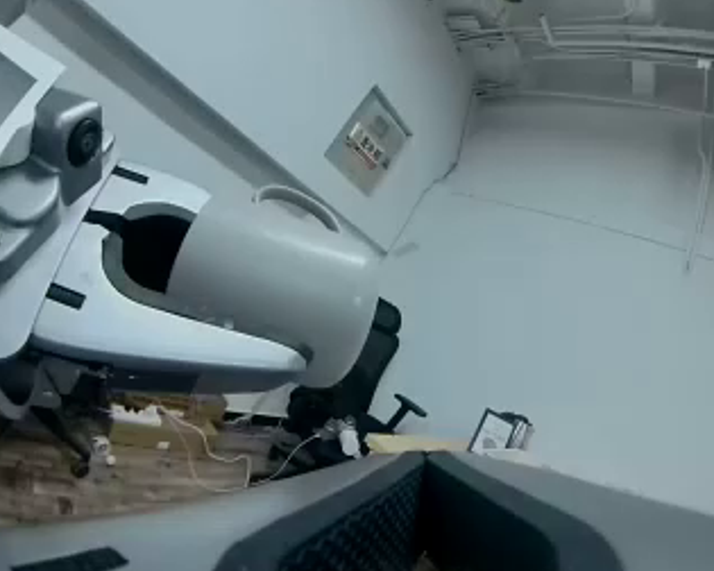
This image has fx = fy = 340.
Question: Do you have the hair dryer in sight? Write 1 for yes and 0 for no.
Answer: 0

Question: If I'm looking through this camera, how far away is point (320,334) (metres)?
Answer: Around 0.15 meters.

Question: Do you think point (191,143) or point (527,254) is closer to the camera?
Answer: Point (191,143).

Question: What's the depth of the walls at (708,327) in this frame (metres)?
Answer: Around 1.05 meters.

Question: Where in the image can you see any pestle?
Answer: The camera can't see the pestle from here.

